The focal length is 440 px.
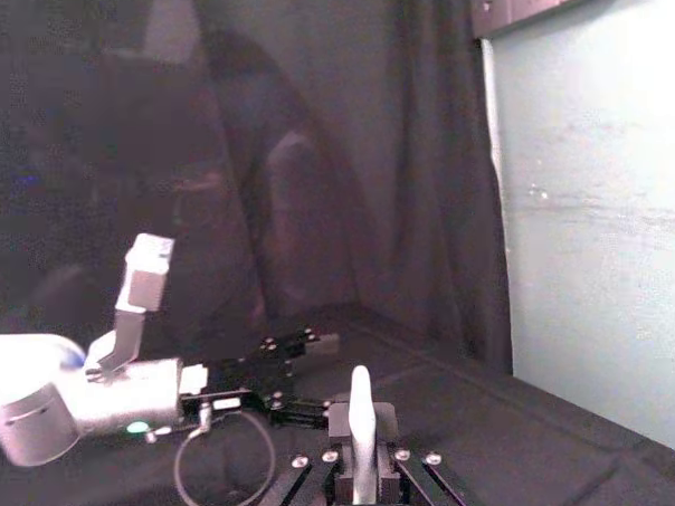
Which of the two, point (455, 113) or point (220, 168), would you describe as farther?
point (455, 113)

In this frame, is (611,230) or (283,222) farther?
(283,222)

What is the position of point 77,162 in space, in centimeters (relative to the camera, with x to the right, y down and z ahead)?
(-42.6, -14.9, 71.1)

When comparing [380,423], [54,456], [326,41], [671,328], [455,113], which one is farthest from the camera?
[455,113]

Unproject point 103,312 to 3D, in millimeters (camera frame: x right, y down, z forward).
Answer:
(-420, 106, 779)

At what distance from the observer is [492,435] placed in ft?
1.50

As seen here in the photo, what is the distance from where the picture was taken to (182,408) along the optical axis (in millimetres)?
381

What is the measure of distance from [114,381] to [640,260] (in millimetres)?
735

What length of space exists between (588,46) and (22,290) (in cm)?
99.2

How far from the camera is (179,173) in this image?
0.77 m

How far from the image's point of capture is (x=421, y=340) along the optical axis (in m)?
0.70

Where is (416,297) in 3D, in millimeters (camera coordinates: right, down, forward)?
(166, 95, 935)

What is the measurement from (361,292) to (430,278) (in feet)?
0.48

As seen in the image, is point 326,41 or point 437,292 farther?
point 437,292

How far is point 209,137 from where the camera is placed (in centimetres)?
77.0

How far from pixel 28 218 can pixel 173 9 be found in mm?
415

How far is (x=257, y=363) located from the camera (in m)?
0.41

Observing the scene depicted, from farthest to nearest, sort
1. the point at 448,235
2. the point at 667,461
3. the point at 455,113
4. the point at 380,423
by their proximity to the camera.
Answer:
the point at 448,235
the point at 455,113
the point at 667,461
the point at 380,423

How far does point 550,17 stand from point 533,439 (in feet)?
2.13

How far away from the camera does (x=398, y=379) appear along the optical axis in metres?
0.59

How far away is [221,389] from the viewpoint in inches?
15.06

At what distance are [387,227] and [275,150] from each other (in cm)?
27.0

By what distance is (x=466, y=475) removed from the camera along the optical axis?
411mm
